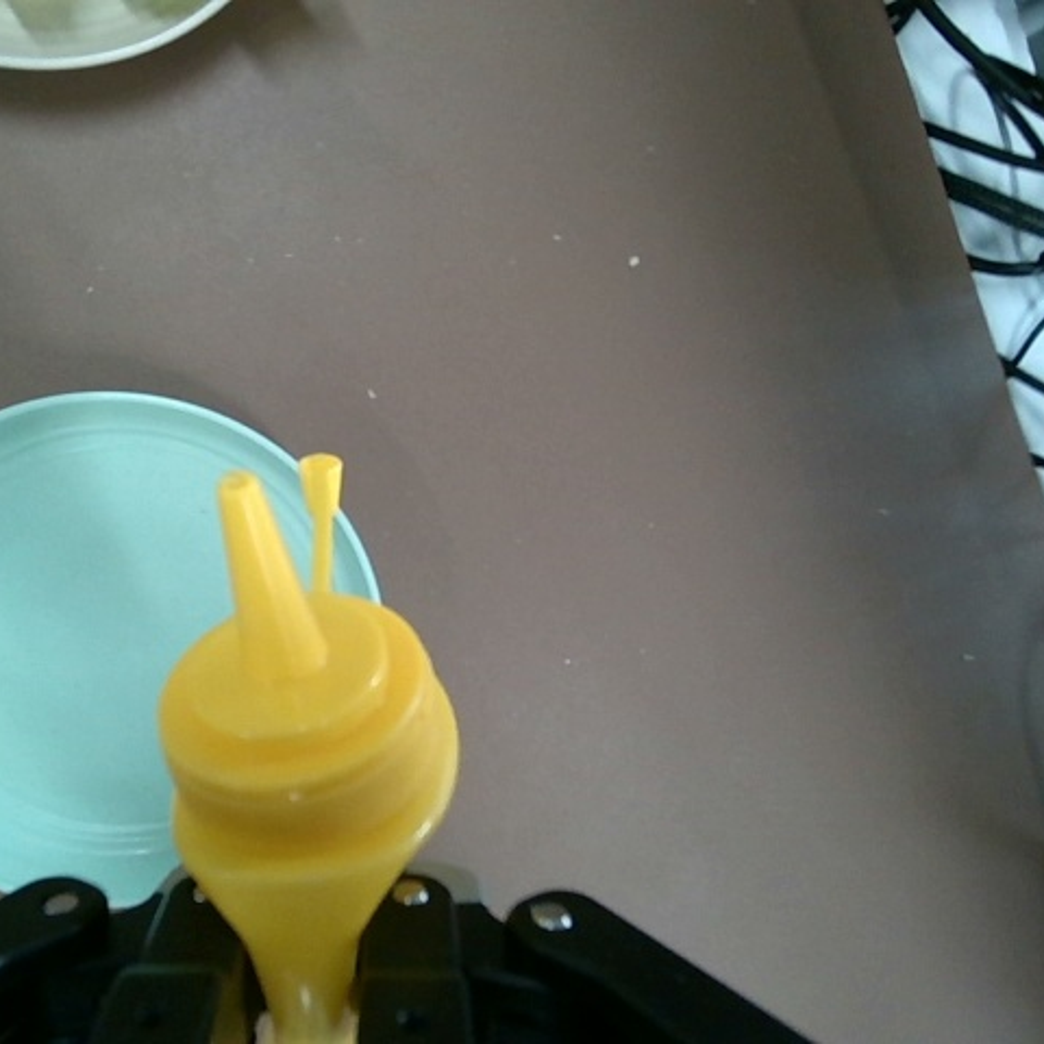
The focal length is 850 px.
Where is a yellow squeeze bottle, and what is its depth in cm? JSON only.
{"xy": [305, 716], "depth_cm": 10.8}
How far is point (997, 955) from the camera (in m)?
0.466
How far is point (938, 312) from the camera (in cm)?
39.1
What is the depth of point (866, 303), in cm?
38.3
